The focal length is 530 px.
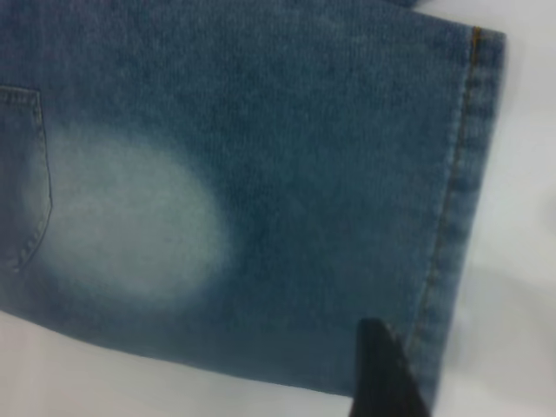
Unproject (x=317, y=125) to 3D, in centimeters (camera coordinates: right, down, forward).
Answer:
(2.3, -4.5, 27.1)

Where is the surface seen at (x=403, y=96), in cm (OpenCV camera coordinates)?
(6.3, -5.6, 25.7)

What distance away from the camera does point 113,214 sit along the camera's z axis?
0.320 metres

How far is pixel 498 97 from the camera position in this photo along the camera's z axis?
242mm

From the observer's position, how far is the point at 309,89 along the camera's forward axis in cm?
27.2

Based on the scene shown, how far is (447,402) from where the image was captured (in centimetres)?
25.1

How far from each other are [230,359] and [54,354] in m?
0.132

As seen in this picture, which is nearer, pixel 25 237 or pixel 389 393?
pixel 389 393

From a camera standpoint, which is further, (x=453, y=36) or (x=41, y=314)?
(x=41, y=314)

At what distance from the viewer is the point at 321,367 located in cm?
27.2

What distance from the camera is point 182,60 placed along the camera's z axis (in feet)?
0.957

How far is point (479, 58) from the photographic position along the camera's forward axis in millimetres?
244

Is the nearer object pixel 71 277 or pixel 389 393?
pixel 389 393

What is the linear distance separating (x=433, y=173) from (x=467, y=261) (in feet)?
0.146

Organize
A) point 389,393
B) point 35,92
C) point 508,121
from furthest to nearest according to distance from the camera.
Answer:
point 35,92
point 508,121
point 389,393

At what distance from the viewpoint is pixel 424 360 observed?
25.3cm

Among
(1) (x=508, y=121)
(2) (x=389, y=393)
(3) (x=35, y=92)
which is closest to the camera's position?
(2) (x=389, y=393)

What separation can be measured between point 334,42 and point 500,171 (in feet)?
0.336

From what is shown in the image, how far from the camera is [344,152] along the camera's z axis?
26.7cm

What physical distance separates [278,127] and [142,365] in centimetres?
16.5

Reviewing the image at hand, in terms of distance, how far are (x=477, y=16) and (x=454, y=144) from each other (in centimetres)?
5.9

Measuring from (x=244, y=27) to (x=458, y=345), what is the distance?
19.2 centimetres

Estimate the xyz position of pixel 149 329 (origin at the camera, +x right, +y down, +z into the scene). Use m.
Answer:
(-0.073, 0.069, 0.315)
